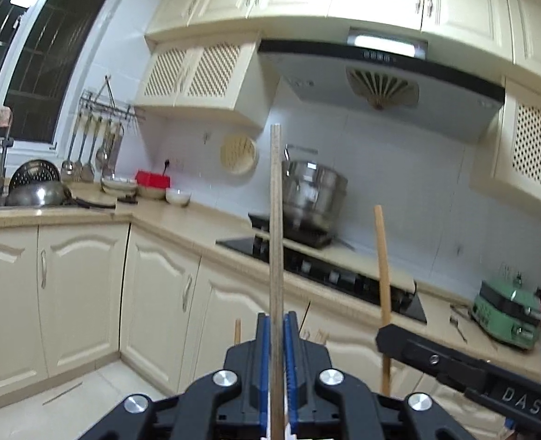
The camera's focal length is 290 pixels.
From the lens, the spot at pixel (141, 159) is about 67.9 in away.
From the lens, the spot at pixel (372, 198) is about 50.5 in away.
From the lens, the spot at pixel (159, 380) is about 42.7 in away.
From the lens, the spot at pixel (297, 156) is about 43.5 in away.
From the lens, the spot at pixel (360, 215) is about 51.4 in away.
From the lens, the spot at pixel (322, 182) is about 40.7 in away.
